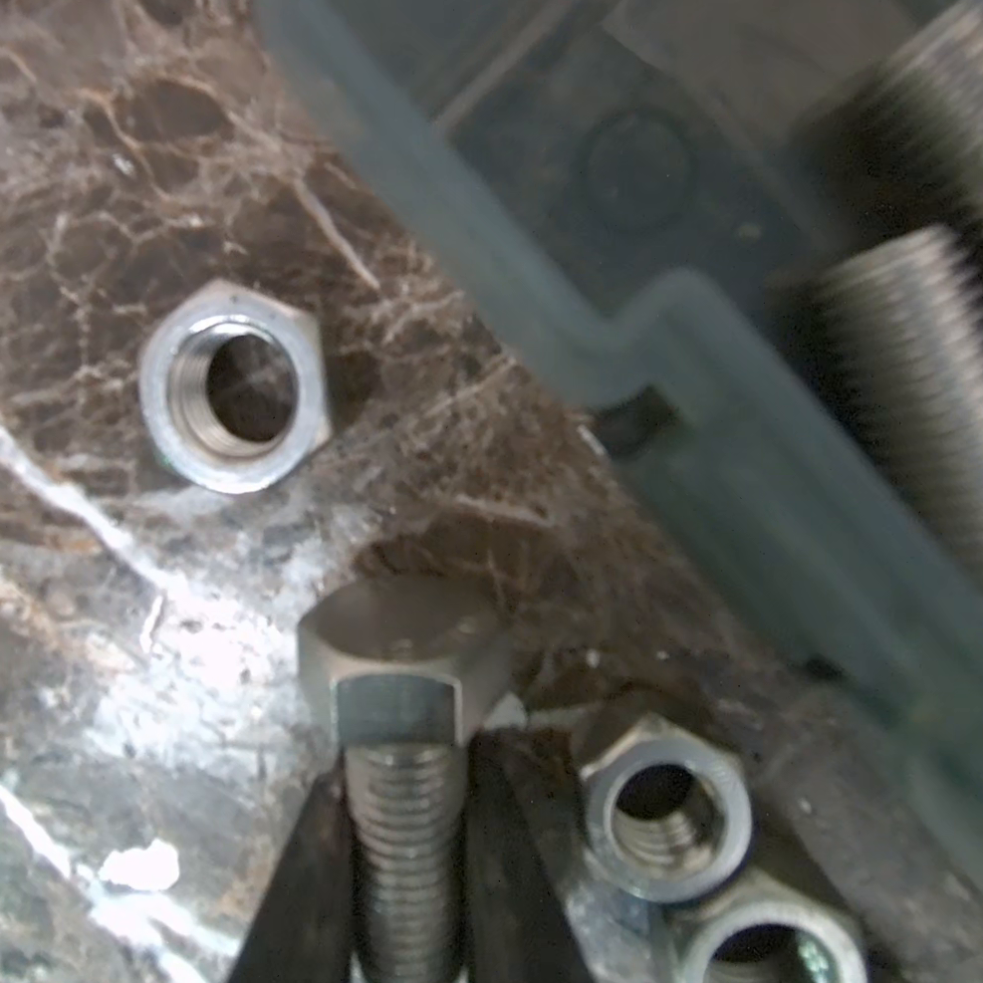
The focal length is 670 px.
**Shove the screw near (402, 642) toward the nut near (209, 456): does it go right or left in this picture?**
left

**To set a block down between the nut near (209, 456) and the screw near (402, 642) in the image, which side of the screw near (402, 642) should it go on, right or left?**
left

